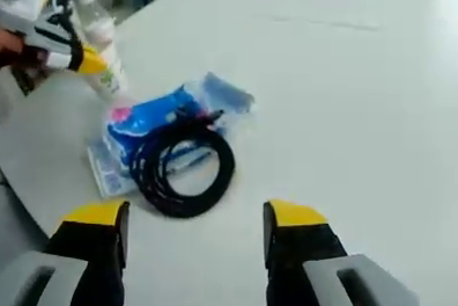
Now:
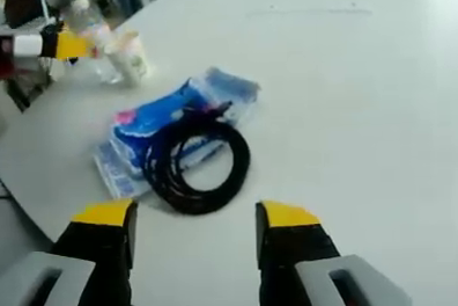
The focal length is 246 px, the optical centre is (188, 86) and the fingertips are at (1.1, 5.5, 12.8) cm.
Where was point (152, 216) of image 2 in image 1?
[139, 216]
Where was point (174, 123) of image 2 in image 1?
[166, 125]
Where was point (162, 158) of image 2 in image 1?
[151, 159]
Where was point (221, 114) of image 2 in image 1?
[212, 122]
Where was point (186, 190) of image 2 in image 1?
[170, 194]
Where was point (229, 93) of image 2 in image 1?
[222, 101]
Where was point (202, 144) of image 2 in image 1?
[191, 149]
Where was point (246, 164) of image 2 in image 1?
[230, 173]
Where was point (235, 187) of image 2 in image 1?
[218, 194]
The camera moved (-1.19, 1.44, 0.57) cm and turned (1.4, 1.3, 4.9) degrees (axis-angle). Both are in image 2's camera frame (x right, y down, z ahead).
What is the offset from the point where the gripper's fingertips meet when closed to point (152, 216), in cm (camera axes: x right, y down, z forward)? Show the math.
In image 1: (139, 216)
Lens distortion: too large to triangulate
Estimated depth ~ 21.9 cm
Right of the camera ~ -3.7 cm
Down from the camera ~ 13.0 cm
Offset = (right, down, depth) - fingertips = (-3.7, 13.0, 21.9) - (1.1, 5.5, 12.8) = (-4.8, 7.5, 9.1) cm
If I closed now, would that point be between the fingertips? no
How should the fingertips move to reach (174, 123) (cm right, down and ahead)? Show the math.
In image 1: (166, 125)
Lens distortion: small
Without the rotation = (166, 125) rotated by (-1.4, -1.3, -4.9) degrees = (164, 133)
Shift in x = 164 - 174 = -10 px
Pixels from centre = 164 - 188 = -24 px
Depth = (focal length * move right - pixels from centre * move ahead) / shift = (246 * (-1.19) - (-24) * 0.57) / (-10) = (-292.74 - (-13.68)) / (-10) = -279.06 / (-10) = 27.9 cm
Right of the camera ~ -1.7 cm
Down from the camera ~ 4.3 cm
Offset = (right, down, depth) - fingertips = (-1.7, 4.3, 27.9) - (1.1, 5.5, 12.8) = (-2.8, -1.2, 15.1) cm
If I closed now, would that point be between the fingertips? no
